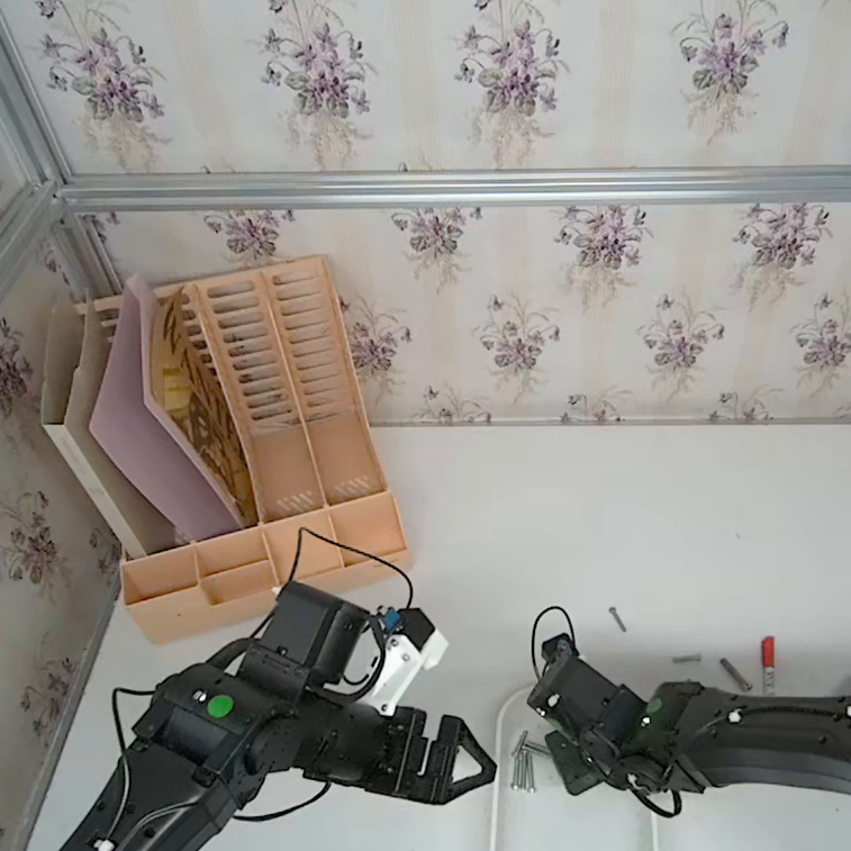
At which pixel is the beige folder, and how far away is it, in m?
(72, 382), 0.844 m
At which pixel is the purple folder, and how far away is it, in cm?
(130, 432), 85.7 cm
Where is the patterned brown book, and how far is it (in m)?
(183, 356), 1.024 m
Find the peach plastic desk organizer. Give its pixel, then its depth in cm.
(280, 345), 109.3 cm
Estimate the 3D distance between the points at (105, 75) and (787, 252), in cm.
82.8
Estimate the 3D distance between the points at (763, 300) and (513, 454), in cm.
41.8
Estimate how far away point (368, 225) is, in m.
1.039
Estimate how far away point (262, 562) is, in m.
0.989
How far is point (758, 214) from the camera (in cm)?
103.0
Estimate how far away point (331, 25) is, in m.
0.859
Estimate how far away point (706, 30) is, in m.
0.875
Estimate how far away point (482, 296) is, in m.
1.116
